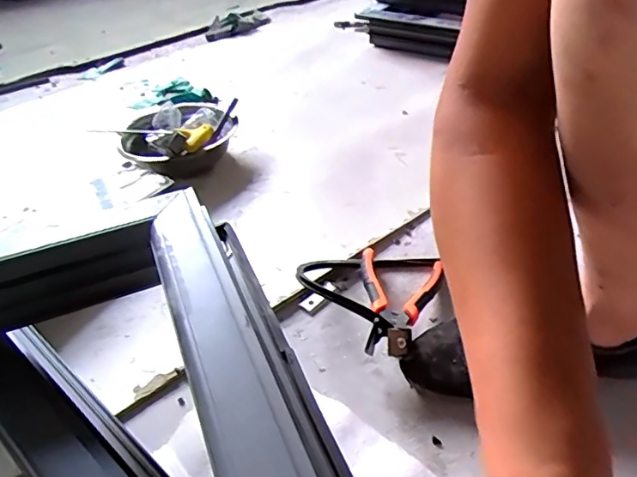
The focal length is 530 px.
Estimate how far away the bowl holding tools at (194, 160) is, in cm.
81.9
